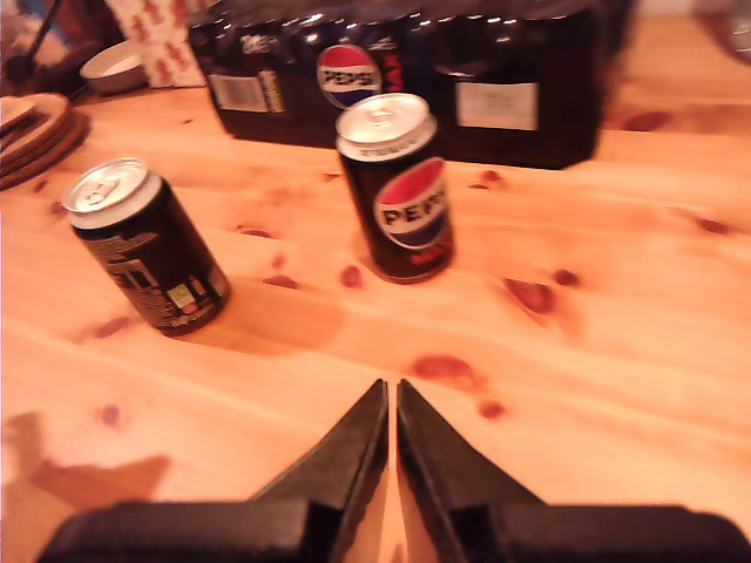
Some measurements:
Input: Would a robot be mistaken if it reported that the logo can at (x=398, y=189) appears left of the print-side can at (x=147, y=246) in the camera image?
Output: yes
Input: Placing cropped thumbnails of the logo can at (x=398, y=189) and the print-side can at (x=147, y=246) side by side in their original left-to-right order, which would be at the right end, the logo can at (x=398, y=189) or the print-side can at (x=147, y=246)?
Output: the logo can
